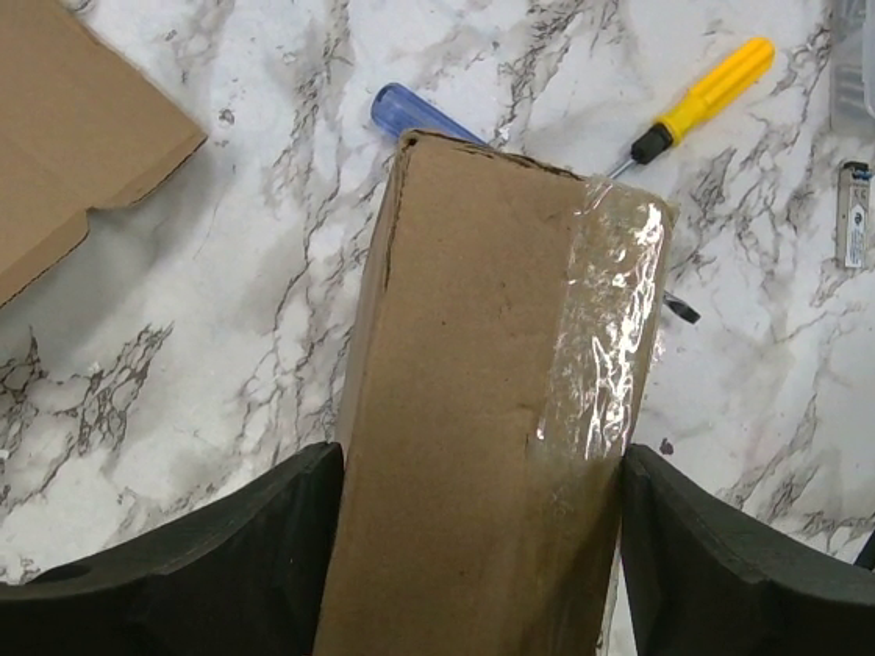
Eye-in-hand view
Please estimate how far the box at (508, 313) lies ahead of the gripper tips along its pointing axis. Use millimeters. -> Close to 11 millimeters.
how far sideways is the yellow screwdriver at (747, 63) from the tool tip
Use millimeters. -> That's 137 millimeters right.
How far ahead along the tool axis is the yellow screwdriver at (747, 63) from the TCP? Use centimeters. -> 25.7 centimeters more.
